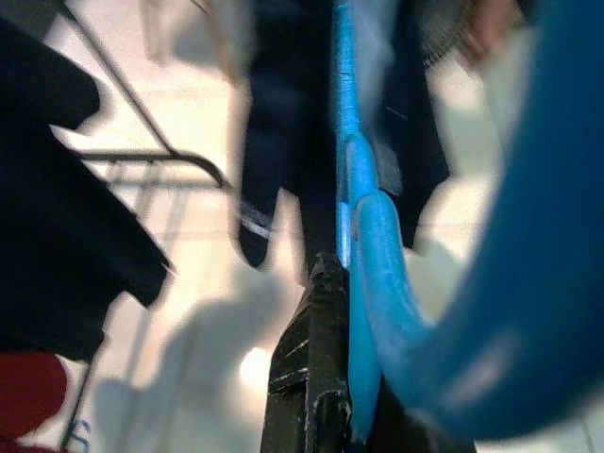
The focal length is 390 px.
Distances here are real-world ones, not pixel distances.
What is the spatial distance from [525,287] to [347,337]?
0.099ft

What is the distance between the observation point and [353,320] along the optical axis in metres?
0.065

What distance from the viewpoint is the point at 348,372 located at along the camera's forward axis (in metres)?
0.062

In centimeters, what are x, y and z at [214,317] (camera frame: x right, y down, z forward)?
(-19.1, 20.1, 82.9)

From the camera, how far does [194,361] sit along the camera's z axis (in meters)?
0.793

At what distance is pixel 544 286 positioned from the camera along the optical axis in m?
0.048

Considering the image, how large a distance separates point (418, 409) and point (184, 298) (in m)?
0.849

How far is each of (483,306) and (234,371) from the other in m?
0.810

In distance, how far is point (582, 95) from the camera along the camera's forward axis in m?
0.048

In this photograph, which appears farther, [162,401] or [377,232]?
[162,401]

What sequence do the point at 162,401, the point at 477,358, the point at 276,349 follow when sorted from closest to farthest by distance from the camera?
the point at 477,358
the point at 276,349
the point at 162,401

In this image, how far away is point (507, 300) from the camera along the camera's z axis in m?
0.050

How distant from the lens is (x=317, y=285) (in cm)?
8.2

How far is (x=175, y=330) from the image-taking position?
816 mm

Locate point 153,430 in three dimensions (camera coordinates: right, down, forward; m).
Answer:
(-0.294, 0.405, 0.748)

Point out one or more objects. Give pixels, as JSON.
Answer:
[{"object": "blue hanger", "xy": [354, 283]}]

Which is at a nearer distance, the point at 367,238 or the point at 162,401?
the point at 367,238

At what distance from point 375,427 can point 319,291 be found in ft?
0.091
